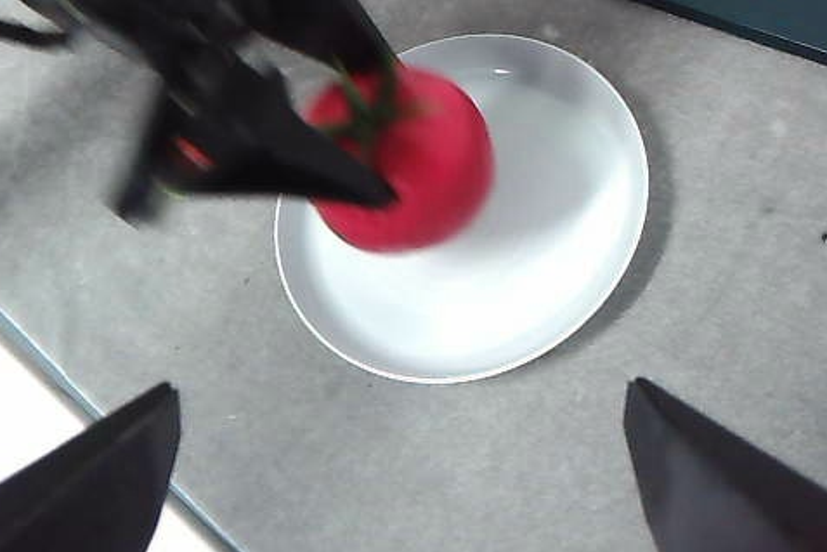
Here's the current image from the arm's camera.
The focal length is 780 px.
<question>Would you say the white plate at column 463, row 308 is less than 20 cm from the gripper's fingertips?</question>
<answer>no</answer>
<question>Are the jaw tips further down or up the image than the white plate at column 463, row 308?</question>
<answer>In the image, the jaw tips appear further down.</answer>
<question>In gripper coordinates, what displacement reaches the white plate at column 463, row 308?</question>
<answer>Measured from the fingertips in the gripper frame, the white plate at column 463, row 308 lies 2.8 cm to the right, 10.0 cm down and 22.2 cm forward.</answer>
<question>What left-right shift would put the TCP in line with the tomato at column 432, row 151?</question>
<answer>Laterally, the tomato at column 432, row 151 lies away from the gripper tips by 1.1 cm to the right.</answer>
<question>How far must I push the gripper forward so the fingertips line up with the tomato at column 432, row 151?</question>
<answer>The forward distance from the fingertips along the gripper's axis to the tomato at column 432, row 151 is 18.7 cm.</answer>
